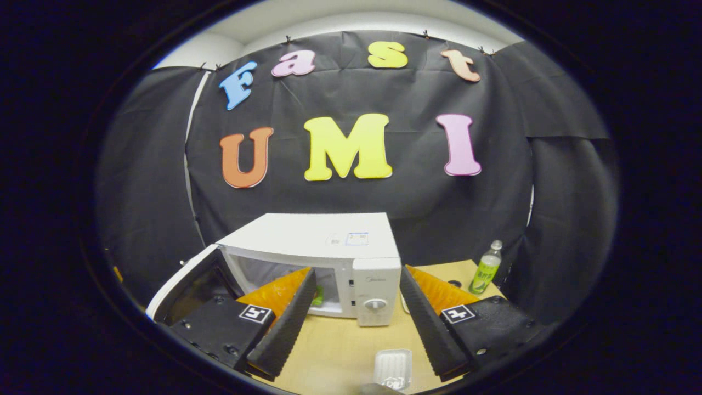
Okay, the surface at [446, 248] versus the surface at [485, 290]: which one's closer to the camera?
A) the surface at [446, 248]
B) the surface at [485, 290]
B)
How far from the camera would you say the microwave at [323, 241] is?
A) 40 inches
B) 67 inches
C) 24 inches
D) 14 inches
D)
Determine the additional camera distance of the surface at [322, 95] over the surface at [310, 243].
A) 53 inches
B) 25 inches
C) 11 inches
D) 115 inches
C)
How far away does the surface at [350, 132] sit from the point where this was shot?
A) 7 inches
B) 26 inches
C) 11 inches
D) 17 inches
B)
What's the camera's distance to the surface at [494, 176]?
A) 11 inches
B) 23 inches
B)
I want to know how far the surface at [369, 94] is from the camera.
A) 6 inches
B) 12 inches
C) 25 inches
C)
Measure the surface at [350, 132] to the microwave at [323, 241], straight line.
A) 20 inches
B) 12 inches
A)
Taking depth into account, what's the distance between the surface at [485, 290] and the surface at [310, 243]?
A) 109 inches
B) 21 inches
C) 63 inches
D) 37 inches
B)
